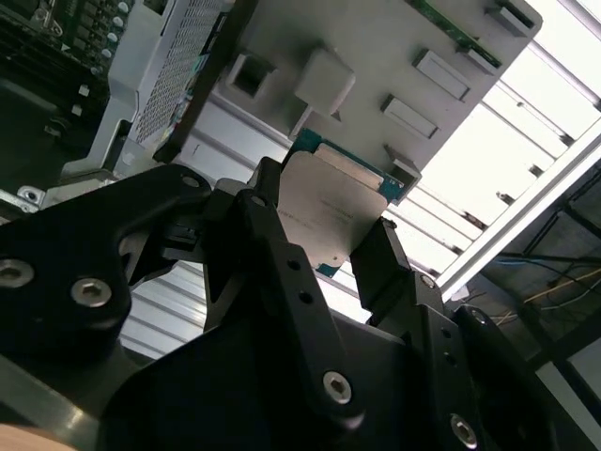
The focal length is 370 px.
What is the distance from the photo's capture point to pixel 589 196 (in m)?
1.26

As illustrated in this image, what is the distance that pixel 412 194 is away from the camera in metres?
0.40

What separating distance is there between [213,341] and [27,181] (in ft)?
0.81

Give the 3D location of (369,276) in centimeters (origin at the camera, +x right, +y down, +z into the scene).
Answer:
(2.6, 2.0, 13.7)

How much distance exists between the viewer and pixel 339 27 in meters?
0.32

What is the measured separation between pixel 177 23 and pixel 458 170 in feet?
1.00

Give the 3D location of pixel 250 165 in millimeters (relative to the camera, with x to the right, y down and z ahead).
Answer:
(-51, -60, 390)

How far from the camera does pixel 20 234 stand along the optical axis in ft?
0.21

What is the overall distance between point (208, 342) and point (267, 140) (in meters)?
0.33

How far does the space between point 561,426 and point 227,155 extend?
0.35m

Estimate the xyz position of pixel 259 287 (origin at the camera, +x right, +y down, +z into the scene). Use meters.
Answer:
(-0.009, 0.014, 0.082)

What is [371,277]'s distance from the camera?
5.34 inches

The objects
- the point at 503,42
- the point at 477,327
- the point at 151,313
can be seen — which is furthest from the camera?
the point at 151,313

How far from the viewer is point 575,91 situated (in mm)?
349

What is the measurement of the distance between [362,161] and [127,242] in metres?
0.09

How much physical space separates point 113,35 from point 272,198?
0.937 ft

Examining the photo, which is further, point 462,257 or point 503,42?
point 462,257

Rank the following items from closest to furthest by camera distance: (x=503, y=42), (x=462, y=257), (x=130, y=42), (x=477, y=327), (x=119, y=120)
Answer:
(x=477, y=327), (x=130, y=42), (x=119, y=120), (x=503, y=42), (x=462, y=257)

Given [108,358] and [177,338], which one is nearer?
[108,358]

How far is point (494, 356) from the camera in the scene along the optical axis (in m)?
0.10

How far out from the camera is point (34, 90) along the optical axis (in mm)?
340

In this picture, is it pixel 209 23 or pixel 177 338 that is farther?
pixel 177 338

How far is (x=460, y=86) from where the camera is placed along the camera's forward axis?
332mm
